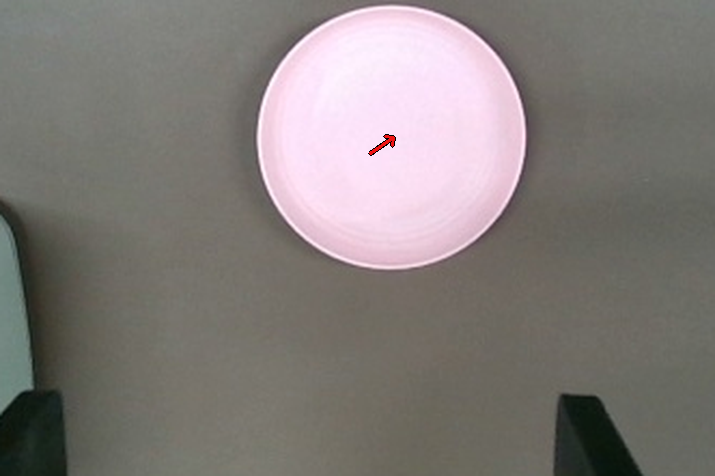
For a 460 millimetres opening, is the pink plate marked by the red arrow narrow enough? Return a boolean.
True
